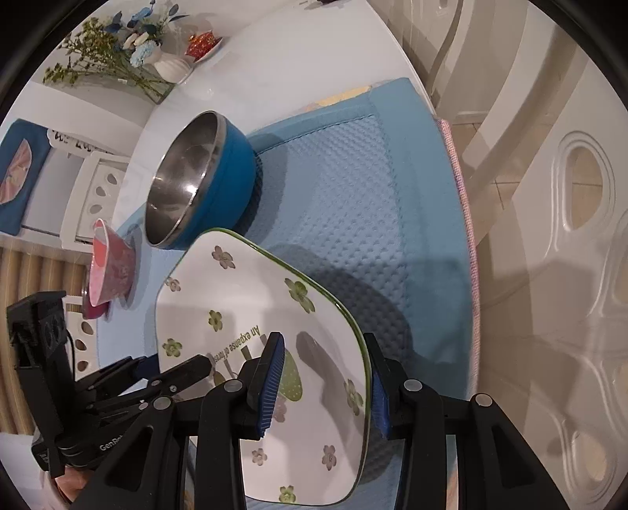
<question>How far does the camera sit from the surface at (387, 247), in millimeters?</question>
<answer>129</answer>
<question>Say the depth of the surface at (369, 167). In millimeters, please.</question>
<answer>139</answer>
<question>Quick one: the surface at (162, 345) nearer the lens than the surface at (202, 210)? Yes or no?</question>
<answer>No.</answer>
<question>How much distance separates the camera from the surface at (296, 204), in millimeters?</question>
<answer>164</answer>
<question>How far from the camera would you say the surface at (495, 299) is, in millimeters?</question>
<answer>181</answer>
